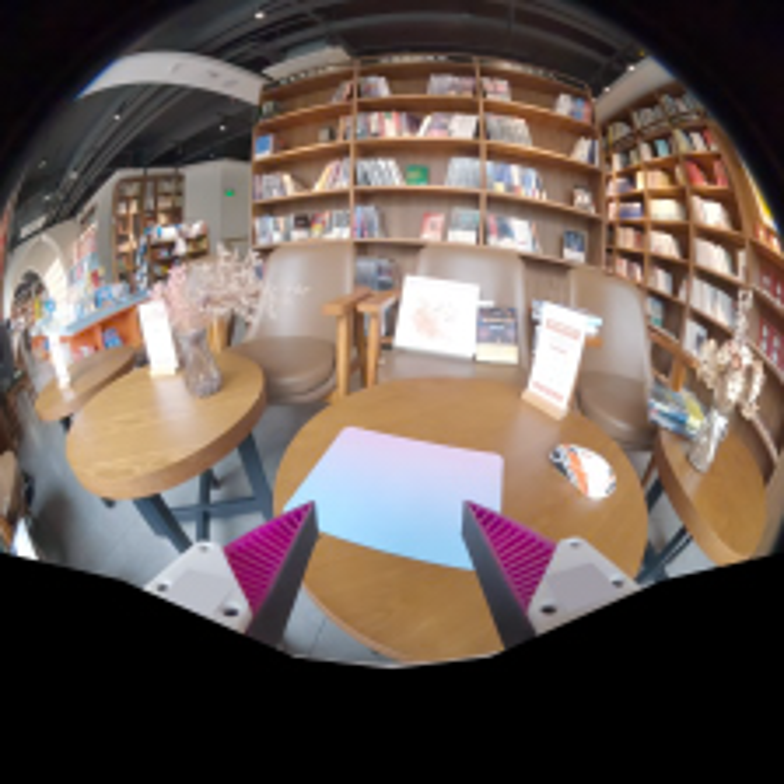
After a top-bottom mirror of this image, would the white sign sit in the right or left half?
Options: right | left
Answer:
right
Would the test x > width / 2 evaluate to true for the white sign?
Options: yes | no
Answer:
yes
